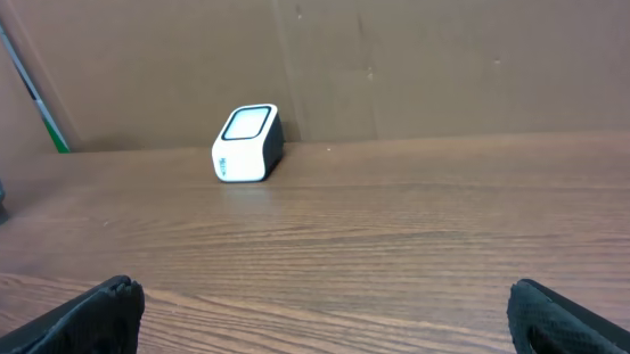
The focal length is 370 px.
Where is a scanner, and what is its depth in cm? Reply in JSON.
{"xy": [247, 142], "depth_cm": 56.7}
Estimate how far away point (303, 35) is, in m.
0.608
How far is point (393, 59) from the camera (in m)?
0.581
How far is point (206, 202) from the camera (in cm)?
55.2
